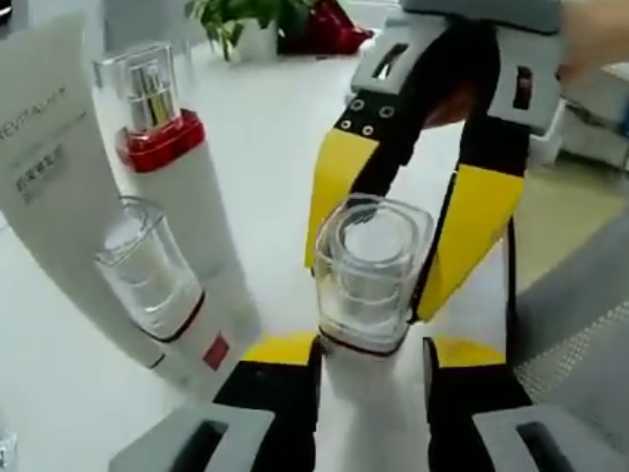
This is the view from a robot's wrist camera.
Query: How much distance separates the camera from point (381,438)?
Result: approx. 13.9 cm
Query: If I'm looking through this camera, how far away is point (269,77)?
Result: approx. 62.6 cm
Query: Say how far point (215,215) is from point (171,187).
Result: approx. 3.3 cm
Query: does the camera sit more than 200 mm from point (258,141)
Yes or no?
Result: yes
